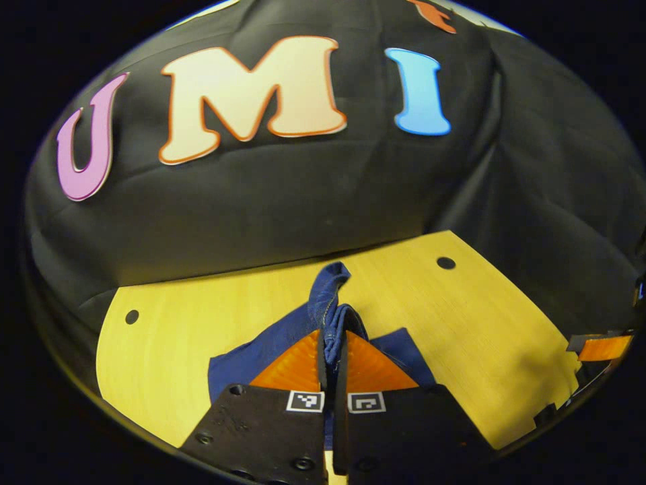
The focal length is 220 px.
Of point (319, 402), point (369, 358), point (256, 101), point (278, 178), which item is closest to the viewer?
point (319, 402)

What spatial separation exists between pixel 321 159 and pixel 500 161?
0.46 metres

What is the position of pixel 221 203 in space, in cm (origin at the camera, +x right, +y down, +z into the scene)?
(-19.2, -8.4, 36.9)

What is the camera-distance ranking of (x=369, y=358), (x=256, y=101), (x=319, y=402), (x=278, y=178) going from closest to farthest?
(x=319, y=402)
(x=369, y=358)
(x=256, y=101)
(x=278, y=178)

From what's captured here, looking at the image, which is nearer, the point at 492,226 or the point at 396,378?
the point at 396,378

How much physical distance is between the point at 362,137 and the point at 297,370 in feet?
1.32

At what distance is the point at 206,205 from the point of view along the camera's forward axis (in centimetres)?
36.3

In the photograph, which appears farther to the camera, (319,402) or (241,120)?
(241,120)

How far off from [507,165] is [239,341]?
0.78 metres

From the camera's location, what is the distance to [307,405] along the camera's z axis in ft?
0.19

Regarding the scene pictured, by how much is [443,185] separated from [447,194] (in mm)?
33

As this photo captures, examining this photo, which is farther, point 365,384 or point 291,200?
point 291,200

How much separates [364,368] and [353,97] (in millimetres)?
422

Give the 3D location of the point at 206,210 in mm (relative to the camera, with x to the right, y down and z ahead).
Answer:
(-225, -70, 369)

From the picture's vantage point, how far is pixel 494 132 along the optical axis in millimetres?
345

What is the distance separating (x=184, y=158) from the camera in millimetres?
292

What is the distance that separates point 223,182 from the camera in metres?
0.35

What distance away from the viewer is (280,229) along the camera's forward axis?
17.26 inches

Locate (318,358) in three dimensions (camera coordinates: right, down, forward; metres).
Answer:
(-0.003, 0.071, 0.101)

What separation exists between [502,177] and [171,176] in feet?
2.45

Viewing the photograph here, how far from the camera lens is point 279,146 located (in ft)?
1.09

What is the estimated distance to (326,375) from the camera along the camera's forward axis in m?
0.09

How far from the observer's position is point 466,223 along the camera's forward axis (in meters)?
0.49
